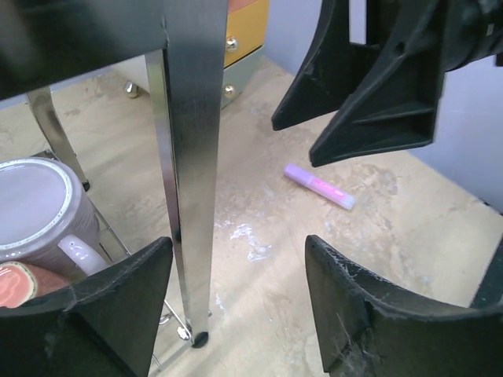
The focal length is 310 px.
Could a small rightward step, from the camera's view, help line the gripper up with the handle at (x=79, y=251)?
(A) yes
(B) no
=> B
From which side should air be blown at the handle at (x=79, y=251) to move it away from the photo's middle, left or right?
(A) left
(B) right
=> B
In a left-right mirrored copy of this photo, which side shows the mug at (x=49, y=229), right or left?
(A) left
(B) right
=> B
